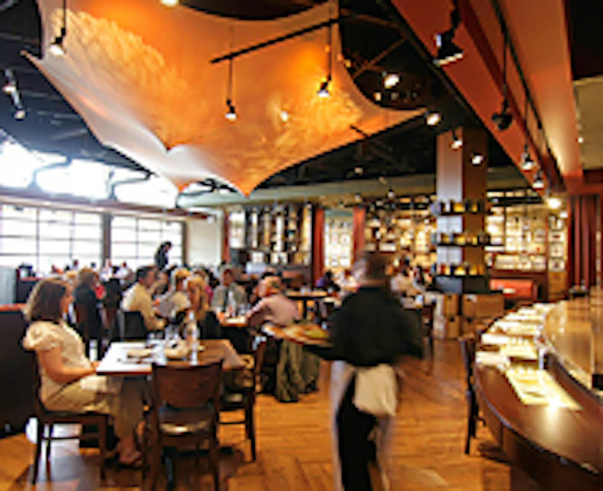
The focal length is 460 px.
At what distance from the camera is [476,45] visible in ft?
13.9

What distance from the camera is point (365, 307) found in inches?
96.9

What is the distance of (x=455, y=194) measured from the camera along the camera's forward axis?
29.2ft

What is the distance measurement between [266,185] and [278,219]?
174 centimetres

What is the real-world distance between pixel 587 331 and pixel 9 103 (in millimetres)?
11131

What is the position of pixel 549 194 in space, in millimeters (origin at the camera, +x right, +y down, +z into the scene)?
(5780, -1187, 10820)

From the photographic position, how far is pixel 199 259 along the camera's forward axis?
20688 mm

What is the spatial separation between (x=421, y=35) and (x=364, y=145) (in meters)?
6.00

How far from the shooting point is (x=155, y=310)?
621 cm

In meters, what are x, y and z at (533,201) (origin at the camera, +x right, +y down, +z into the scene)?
(7.08, -1.35, 14.17)

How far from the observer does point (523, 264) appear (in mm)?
15469

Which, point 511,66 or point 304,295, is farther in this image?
point 304,295

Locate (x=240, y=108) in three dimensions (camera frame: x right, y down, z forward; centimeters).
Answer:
(-84, -190, 641)

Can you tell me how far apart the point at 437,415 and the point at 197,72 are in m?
4.59

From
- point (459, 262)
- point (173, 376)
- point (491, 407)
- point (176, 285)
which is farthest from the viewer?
point (459, 262)

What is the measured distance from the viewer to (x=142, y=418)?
11.3ft

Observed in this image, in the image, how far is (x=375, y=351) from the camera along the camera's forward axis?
244 centimetres

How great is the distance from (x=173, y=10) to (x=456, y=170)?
20.1 ft

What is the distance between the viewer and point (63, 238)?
16.3 metres

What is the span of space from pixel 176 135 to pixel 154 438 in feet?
15.7

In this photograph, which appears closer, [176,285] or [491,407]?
[491,407]

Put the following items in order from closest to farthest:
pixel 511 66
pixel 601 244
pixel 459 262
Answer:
pixel 511 66
pixel 459 262
pixel 601 244

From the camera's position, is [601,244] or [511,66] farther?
[601,244]
